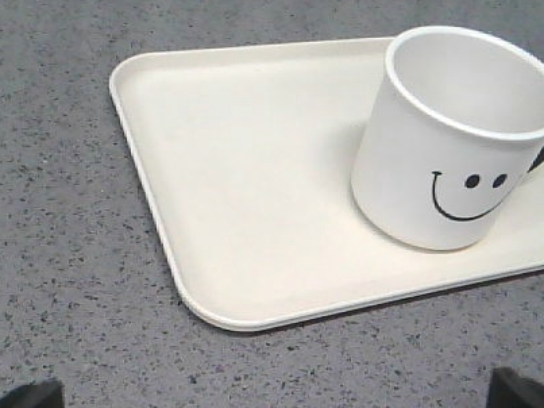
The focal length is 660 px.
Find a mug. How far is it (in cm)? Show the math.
Location: (470, 111)
Edges: (431, 249), (492, 36)
Size in the image = √((492 - 431)² + (249 - 36)²) = 222 px
Real size ≈ 11.7 cm
Depth = focal length · real size / size in the image = 660 · 11.7 / 222 = 34.8 cm
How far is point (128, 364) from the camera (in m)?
0.299
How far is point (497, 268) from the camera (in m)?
0.371
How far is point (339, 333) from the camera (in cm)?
32.8
